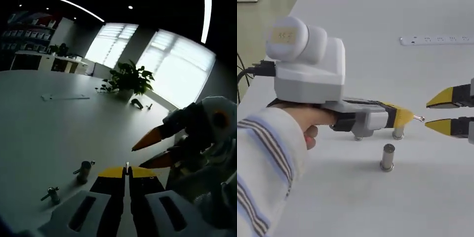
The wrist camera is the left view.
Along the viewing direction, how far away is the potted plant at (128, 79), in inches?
34 inches
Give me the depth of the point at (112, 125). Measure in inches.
19 inches
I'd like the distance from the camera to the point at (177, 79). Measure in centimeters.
211 centimeters
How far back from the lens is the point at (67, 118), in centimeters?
37 centimeters
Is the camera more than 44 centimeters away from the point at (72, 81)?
Yes
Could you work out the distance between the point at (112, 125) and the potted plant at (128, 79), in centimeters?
55 centimeters
